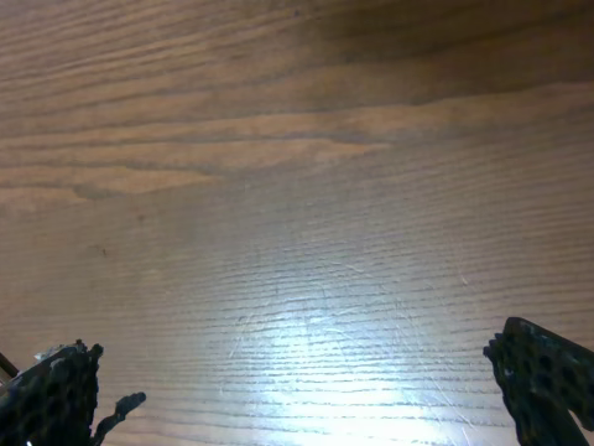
Operator: Depth reading at the surface at (536,154)?
Options: 21.5 cm | 11.4 cm
Robot: 21.5 cm
Operator: Of the two, the surface at (525,392) and the surface at (69,92), which one is farther back?
Options: the surface at (69,92) | the surface at (525,392)
Robot: the surface at (69,92)
Operator: Estimate how far from the lens the surface at (386,195) is.
Options: 13.9 cm | 23.1 cm
Robot: 23.1 cm
